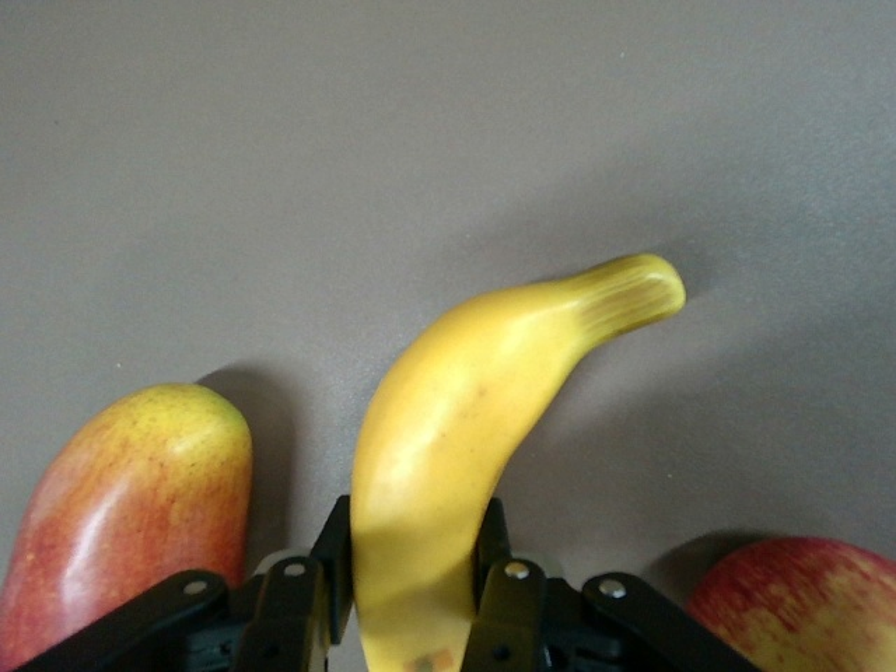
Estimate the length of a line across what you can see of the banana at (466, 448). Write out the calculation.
Real size ≈ 10.4 cm
Edges: (359, 623), (573, 276)
Size in the image = sqrt((573 - 359)^2 + (623 - 276)^2) = 408 px
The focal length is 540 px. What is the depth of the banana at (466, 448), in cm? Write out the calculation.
Depth = focal length * real size / size in the image = 540 * 10.4 / 408 = 13.8 cm
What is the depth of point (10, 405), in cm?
20.9
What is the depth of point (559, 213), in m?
0.16
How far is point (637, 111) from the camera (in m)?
0.16
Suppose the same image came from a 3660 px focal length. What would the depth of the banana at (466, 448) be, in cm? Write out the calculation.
Depth = focal length * real size / size in the image = 3660 * 10.4 / 408 = 93.3 cm
